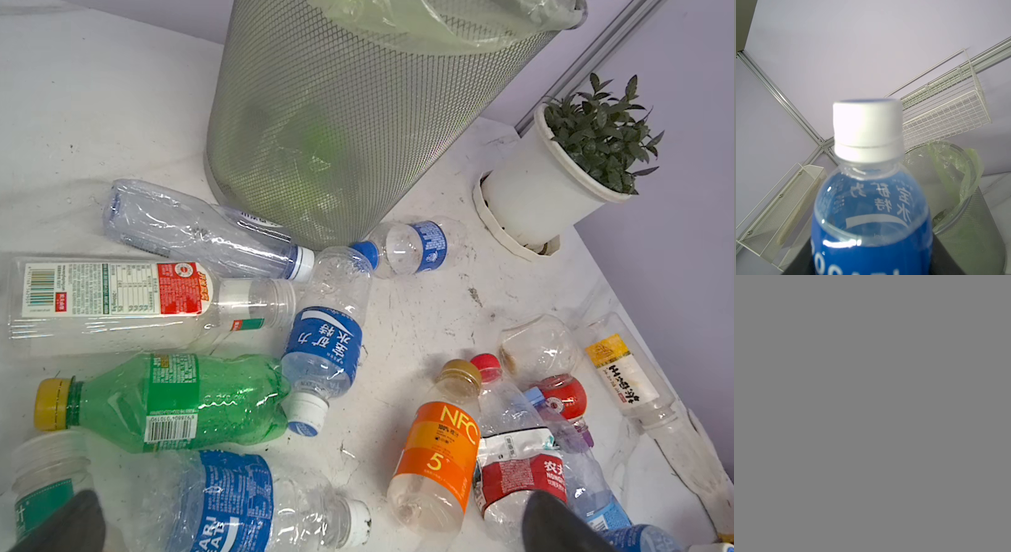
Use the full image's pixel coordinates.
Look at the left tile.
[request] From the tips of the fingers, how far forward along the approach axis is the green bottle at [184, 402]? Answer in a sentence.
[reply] The forward offset of the green bottle at [184, 402] from the gripper's fingertips along the gripper's axis is 146 mm.
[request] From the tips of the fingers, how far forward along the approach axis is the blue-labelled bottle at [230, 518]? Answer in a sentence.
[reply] The forward offset of the blue-labelled bottle at [230, 518] from the gripper's fingertips along the gripper's axis is 100 mm.
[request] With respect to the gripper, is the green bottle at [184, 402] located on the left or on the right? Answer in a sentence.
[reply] In the photo, the green bottle at [184, 402] is found to the left of the gripper.
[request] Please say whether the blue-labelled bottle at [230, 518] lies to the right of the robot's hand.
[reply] no
